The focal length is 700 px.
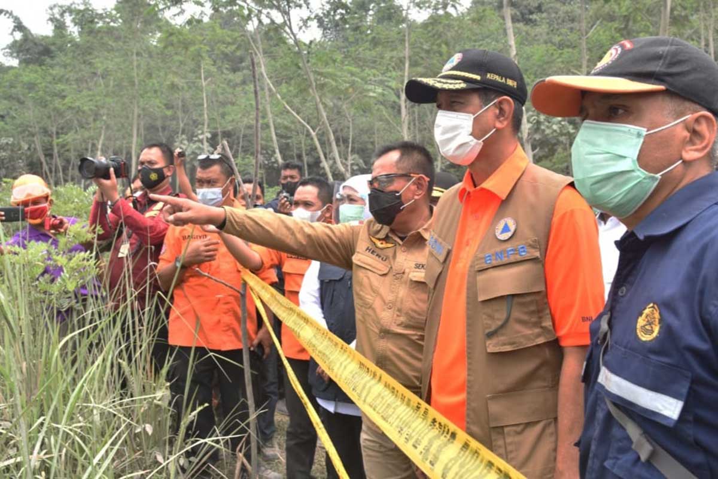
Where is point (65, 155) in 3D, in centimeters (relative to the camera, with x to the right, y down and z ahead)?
(-1348, -386, 3216)

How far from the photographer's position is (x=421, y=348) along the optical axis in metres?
2.66

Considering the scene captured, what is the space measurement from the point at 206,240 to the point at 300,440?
1216 mm

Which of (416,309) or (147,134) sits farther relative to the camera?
(147,134)

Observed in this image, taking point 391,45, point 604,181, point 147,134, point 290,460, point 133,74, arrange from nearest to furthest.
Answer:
point 604,181, point 290,460, point 391,45, point 133,74, point 147,134

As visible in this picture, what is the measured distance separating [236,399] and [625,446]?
3.13 meters

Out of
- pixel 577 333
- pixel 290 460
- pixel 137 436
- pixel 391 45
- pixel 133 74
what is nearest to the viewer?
pixel 577 333

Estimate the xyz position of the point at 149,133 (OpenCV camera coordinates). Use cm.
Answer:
(-943, -479, 3158)

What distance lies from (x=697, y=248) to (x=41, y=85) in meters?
27.7

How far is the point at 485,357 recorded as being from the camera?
2.02 m

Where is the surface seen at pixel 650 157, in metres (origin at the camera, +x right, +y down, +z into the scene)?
(0.61, -0.17, 1.46)

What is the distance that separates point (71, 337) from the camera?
2559mm

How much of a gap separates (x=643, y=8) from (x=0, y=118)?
2746 centimetres

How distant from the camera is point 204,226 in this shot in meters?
2.89

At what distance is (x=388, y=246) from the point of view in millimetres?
2850

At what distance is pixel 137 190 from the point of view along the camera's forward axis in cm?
545

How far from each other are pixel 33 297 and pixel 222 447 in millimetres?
954

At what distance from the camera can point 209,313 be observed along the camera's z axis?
4.06 m

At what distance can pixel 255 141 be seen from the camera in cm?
250

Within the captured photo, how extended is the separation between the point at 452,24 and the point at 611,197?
49.4 feet

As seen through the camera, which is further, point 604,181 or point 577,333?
point 577,333

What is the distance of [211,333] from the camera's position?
404cm
